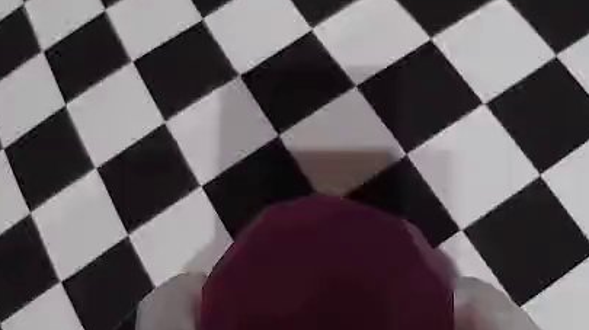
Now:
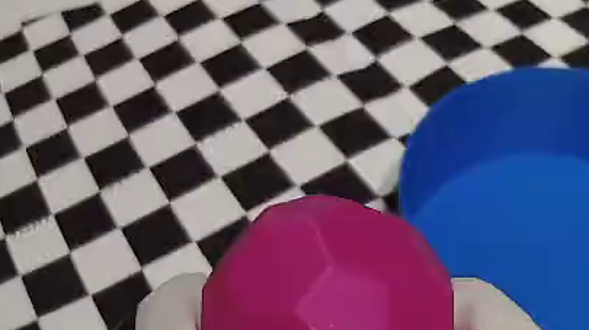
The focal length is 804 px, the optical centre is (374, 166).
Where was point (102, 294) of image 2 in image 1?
out of view
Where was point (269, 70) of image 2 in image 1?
out of view
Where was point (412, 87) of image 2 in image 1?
out of view
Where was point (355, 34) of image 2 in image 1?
out of view
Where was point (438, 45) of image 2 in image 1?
out of view
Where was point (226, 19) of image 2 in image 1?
out of view
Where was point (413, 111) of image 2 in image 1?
out of view
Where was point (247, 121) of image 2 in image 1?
out of view
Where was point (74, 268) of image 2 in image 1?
out of view
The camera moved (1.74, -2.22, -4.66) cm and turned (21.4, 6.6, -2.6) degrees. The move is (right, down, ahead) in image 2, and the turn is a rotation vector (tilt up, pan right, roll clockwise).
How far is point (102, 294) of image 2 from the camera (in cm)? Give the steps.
Same point in image 1: out of view, so can't triangulate
Estimated depth ≈ 24.5 cm
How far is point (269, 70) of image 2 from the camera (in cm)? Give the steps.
Same point in image 1: out of view, so can't triangulate
Estimated depth ≈ 31.4 cm
